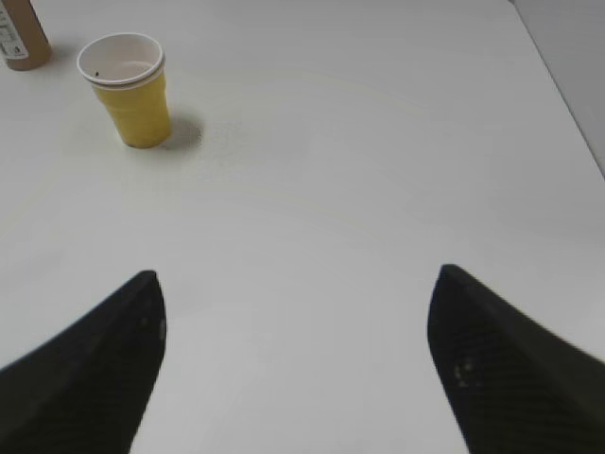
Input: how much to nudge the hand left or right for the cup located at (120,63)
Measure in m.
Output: It comes to 0.158 metres to the left.
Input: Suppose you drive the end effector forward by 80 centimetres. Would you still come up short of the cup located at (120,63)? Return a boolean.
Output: False
